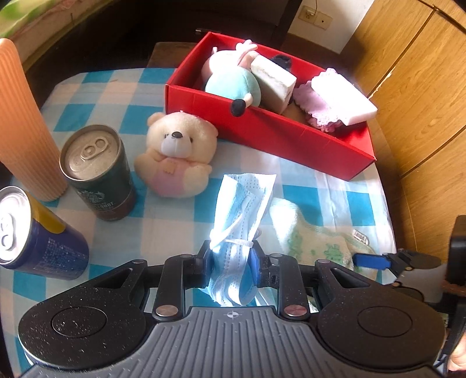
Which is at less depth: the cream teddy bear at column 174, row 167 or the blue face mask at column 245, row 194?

the blue face mask

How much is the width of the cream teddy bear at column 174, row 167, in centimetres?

7.3 centimetres

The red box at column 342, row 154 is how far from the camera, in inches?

10.0 inches

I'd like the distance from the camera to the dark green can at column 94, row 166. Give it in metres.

0.134 metres

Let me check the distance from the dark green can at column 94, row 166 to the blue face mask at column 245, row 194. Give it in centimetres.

11.0 centimetres

